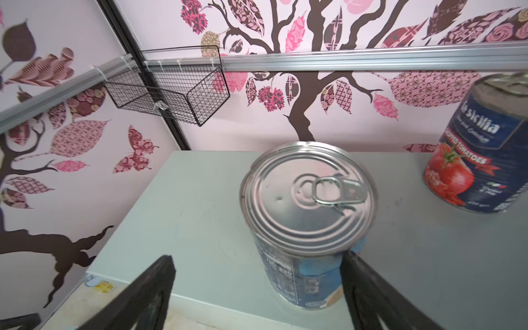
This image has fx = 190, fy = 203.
In the gripper's forward direction, the gap from the tips to the red-tomato can at pixel <475, 173> measures 83 mm.
To bring the tool in line with the short can at pixel <308, 197>, nudge it right.
For the fingers to point right at the short can at pixel <308, 197>, the wrist-cam view says move up.
Relative to the gripper, the red-tomato can at pixel <475, 173> is on the right.
By my estimate, the short can at pixel <308, 197> is 116 mm from the camera.
